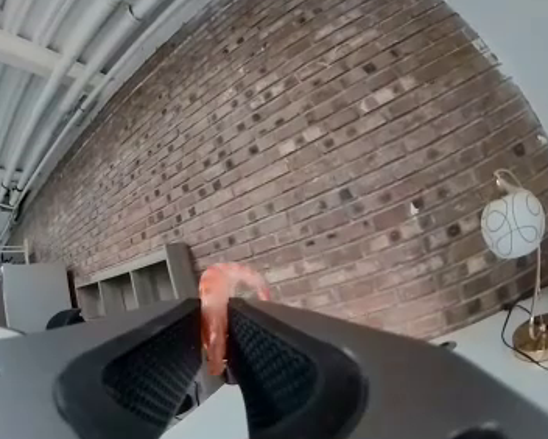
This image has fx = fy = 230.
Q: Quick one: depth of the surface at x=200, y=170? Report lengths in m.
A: Somewhere near 0.99 m.
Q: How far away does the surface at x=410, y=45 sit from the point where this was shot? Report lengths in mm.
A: 671 mm, roughly.
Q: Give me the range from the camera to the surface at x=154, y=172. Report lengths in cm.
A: It's 110 cm away.
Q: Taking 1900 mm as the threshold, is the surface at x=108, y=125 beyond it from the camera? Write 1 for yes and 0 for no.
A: 0
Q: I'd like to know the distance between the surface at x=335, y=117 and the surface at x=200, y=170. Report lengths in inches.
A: Around 24 in.
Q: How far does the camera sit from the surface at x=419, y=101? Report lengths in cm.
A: It's roughly 68 cm from the lens.
